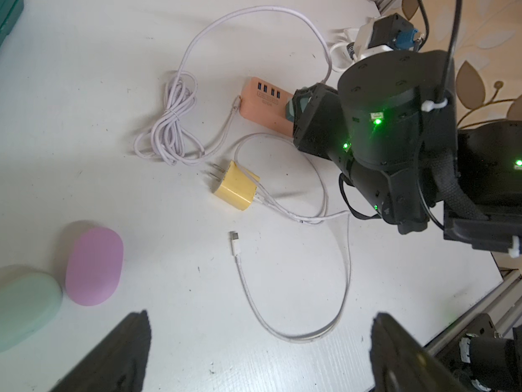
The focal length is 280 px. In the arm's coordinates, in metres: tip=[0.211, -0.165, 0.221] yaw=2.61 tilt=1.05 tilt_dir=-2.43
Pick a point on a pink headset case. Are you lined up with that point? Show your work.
Pink headset case: at (94, 266)
Spot straight below the gripper: (146, 329)
Offset right in the picture ≈ -0.053 m
Offset up in the picture ≈ 0.043 m
Picture right, in the arm's axes = (cos(yaw), sin(yaw)) = (cos(2.61), sin(2.61)) = (-0.862, 0.507)
Picture up, in the arm's axes = (-sin(yaw), cos(yaw)) = (-0.507, -0.862)
Move = offset right × picture right + offset up × picture up = -0.053 × (-0.862, 0.507) + 0.043 × (-0.507, -0.862) = (0.024, -0.064) m
Target = tip + move = (0.211, -0.165) + (0.024, -0.064) = (0.235, -0.229) m
Distance to move = √(0.024² + (-0.064)²) = 0.068 m
Lined up (within 0.02 m)? 0.068 ≥ 0.02, so no
